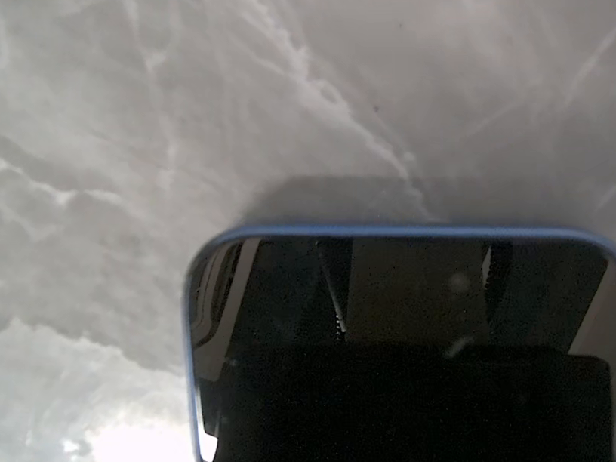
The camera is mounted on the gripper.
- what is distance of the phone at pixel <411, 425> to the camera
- 79 millimeters
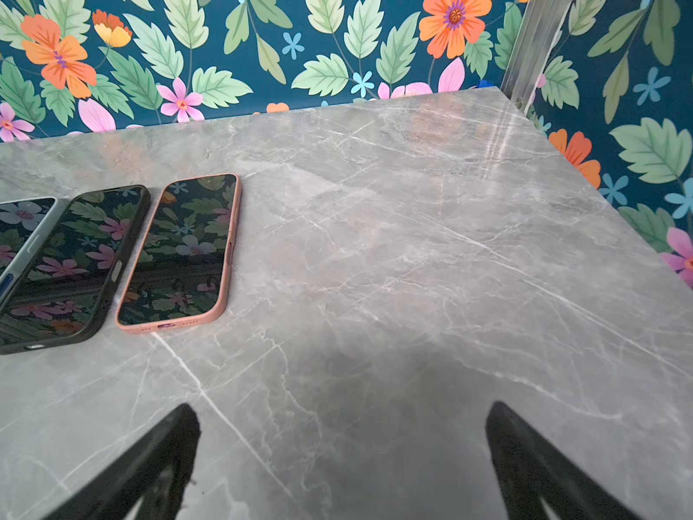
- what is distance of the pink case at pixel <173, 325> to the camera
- 194 millimeters
